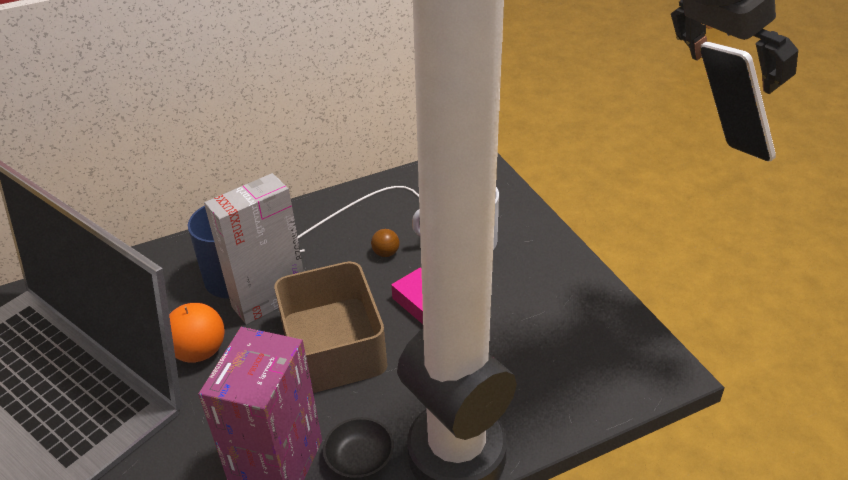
- Estimate the camera's range to the ball at (x=385, y=242).
A: 1.84 m
B: 1.12 m
C: 0.69 m
- B: 1.12 m
- Which one is more distant from the lens: the spot at (x=713, y=193) or the laptop at (x=79, y=344)?
A: the laptop at (x=79, y=344)
B: the spot at (x=713, y=193)
- B: the spot at (x=713, y=193)
- Find the distance between the spot at (x=576, y=342) and the camera.
A: 0.69 m
B: 1.02 m
- B: 1.02 m
- How far is the box at (x=255, y=243) from me, looking through this camera?
A: 1.00 m
B: 5.59 m
C: 1.77 m
D: 3.15 m
- A: 1.00 m
- How far is the spot at (x=735, y=411) from where the picture was taken?
A: 4.66 m
B: 1.89 m
C: 2.97 m
- B: 1.89 m
